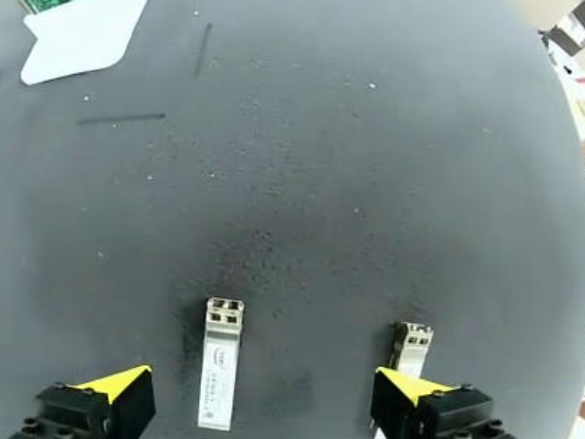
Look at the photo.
(1) From the camera, how far is pixel (x=442, y=402), in cm? Number only.
Solution: 6.7
(2) How far away from the viewer does pixel (x=413, y=305) sit, in cm? Number only.
Solution: 12.8
(3) delta depth pixel (x=366, y=200) vs pixel (x=204, y=423), in cm? Number only.
Solution: 3.5
(4) Please verify whether the lens is less than 15 centimetres from pixel (x=202, y=221).
Solution: yes
(5) Need depth of pixel (x=250, y=176) from the camera. Report lengths in cm. Number only.
Solution: 13.0
(6) What's the camera's distance to pixel (x=44, y=171), in cm? Number only.
Solution: 11.8
